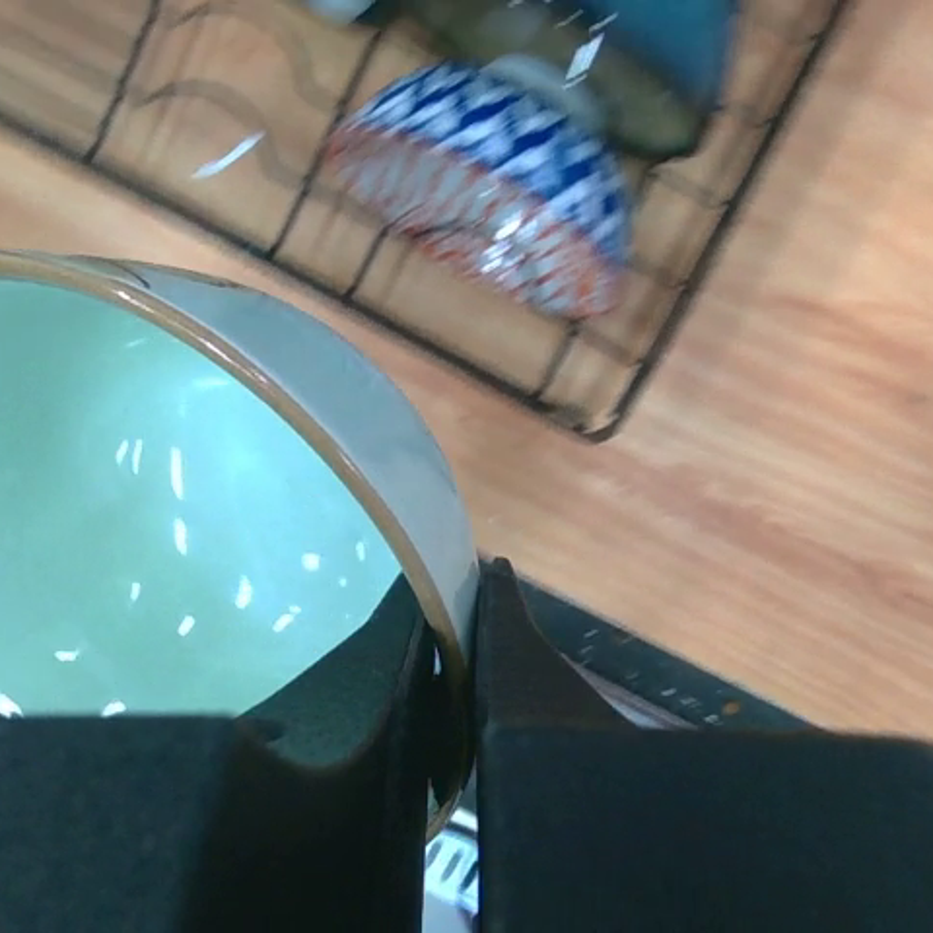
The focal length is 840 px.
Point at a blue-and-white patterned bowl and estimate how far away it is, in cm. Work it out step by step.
Pixel: (459, 154)
Endpoints: (361, 109), (626, 249)
Size in pixels = √((626 - 361)² + (249 - 109)²) = 300 px
Actual size ≈ 9.7 cm
Depth = focal length × actual size / size in pixels = 840 × 9.7 / 300 = 27.2 cm
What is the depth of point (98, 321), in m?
0.143
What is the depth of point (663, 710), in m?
0.399
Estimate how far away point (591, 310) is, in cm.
33.5
